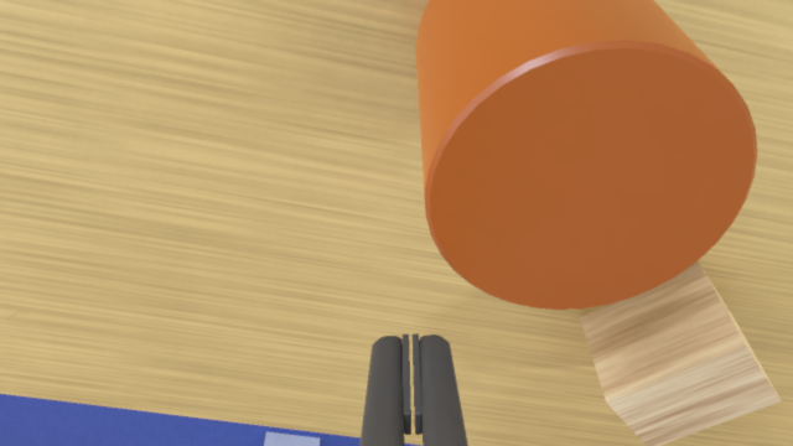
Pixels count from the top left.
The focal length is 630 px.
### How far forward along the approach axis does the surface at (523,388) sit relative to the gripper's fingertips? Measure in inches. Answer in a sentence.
Projected onto the approach axis, the distance from the fingertips to the surface at (523,388) comes to 2.2 in.

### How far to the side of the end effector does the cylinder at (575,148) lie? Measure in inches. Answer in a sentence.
The side offset from the fingertips to the cylinder at (575,148) works out to 1.0 in right.

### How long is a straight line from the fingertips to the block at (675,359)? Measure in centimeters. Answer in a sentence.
The distance separating the block at (675,359) from the fingertips is 8.9 cm.

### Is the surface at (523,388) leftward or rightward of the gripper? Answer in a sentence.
Relative to the gripper, the surface at (523,388) is on the right.

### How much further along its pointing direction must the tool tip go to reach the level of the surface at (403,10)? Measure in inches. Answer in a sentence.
Ignoring sideways offset, the surface at (403,10) is ahead of the fingertips along the gripper's pointing direction by 2.2 in.

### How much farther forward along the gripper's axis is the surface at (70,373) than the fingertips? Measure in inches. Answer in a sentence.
In the gripper's forward direction, the gap from the tips to the surface at (70,373) measures 2.2 in.

